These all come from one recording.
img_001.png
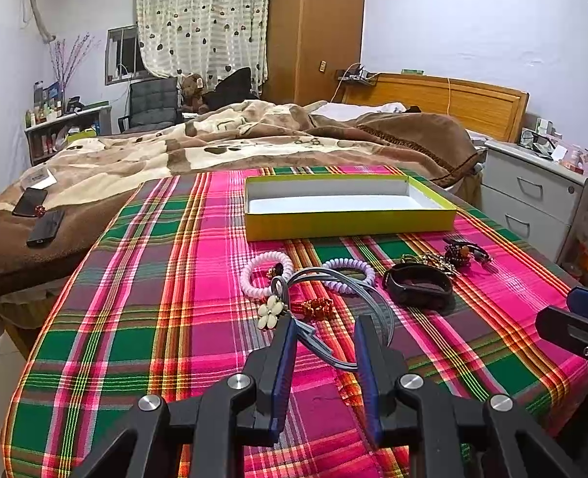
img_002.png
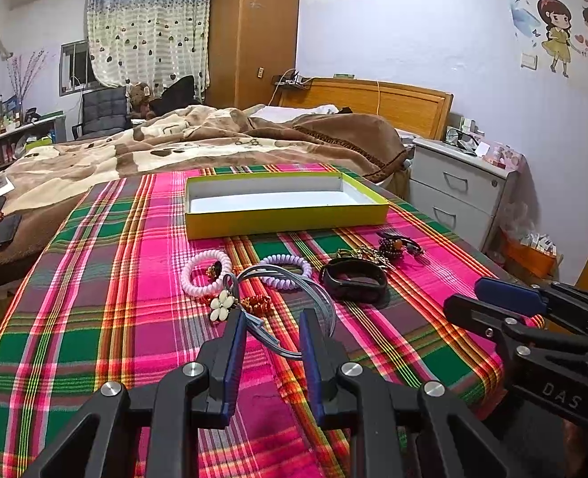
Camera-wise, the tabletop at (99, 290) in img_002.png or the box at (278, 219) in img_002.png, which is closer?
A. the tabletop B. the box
A

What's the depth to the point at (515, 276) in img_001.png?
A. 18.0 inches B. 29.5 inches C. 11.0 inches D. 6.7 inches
C

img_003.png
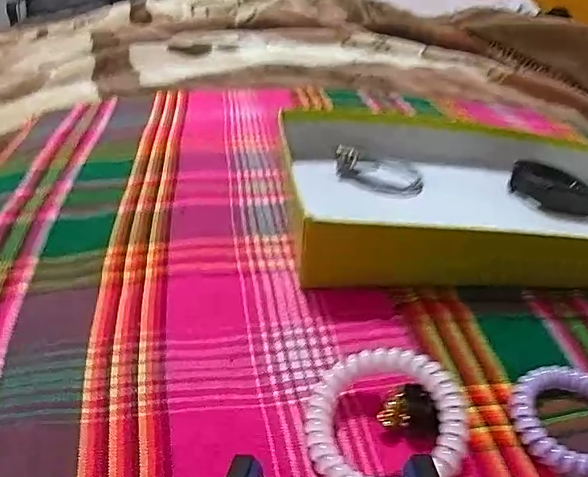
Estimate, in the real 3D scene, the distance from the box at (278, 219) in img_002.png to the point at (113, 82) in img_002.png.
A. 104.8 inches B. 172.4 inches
A

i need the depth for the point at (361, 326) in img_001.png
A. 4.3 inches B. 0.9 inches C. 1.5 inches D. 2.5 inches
A

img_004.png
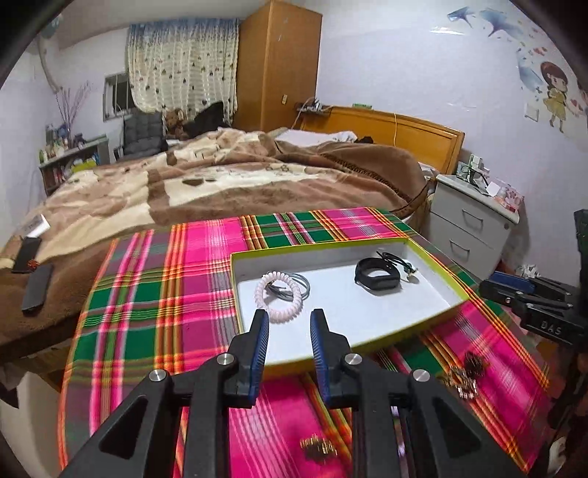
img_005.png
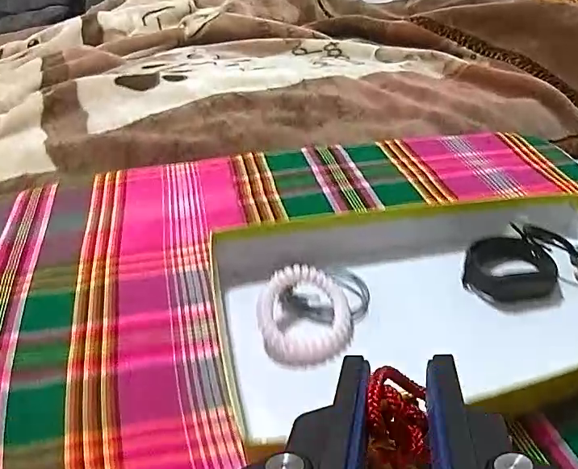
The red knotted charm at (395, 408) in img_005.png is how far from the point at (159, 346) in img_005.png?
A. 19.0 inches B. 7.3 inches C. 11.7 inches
B

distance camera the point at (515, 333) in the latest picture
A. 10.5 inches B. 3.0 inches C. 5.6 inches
A

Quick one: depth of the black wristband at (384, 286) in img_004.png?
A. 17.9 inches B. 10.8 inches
B

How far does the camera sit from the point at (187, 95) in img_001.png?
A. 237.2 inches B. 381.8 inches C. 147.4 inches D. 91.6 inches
D

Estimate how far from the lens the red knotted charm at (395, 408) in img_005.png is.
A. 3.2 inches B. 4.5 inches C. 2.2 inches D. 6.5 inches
B

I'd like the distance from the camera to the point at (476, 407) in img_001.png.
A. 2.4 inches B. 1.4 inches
A

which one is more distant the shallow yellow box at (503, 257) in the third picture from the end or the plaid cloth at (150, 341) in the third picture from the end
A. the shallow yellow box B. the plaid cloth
A

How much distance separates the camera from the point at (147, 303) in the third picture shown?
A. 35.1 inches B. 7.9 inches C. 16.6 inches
B

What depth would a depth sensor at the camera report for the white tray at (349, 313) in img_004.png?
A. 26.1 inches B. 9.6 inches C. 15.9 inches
B

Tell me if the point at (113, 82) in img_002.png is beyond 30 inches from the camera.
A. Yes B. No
A

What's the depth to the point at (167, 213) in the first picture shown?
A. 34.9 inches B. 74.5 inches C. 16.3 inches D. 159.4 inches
C

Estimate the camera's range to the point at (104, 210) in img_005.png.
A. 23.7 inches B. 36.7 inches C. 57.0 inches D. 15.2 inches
D

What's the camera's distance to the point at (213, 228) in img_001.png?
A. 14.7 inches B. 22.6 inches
A

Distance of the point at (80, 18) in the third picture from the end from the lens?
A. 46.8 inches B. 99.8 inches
A

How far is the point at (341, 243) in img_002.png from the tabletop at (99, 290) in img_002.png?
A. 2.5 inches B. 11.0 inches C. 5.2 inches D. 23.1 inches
B

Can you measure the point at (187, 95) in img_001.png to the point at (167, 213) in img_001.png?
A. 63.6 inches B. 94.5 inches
B

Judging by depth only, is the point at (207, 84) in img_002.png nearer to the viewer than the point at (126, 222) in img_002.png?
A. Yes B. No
B

